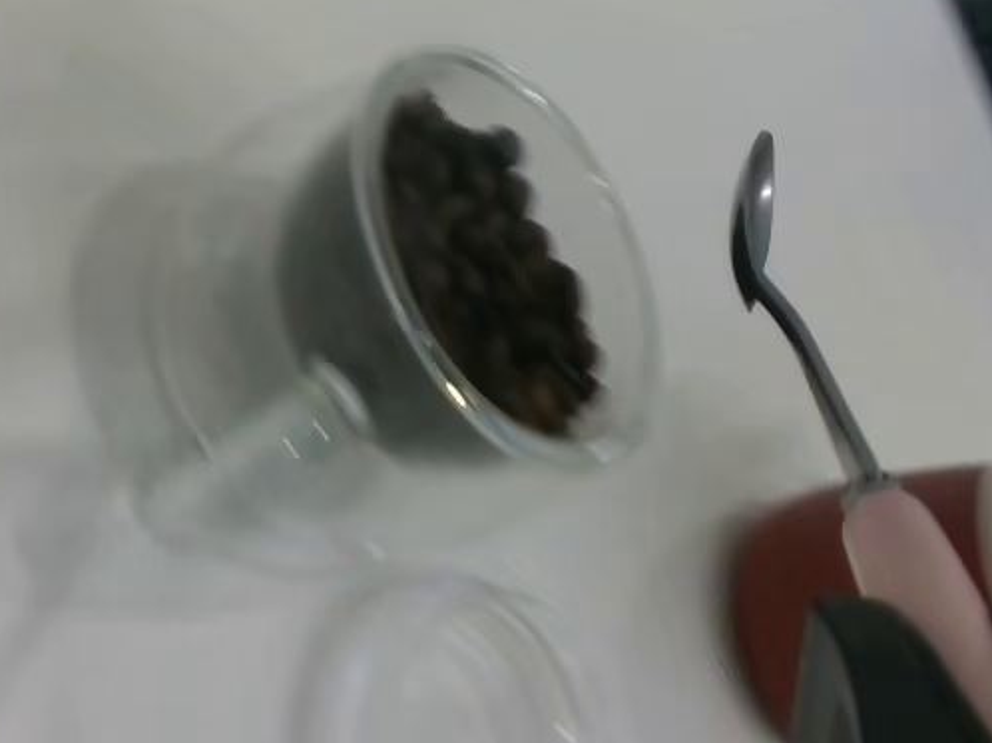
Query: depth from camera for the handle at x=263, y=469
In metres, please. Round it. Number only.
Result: 0.28
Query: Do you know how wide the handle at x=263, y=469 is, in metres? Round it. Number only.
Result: 0.02
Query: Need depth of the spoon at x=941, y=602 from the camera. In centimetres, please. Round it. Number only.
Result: 12
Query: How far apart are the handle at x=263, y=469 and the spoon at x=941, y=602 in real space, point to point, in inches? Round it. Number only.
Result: 7
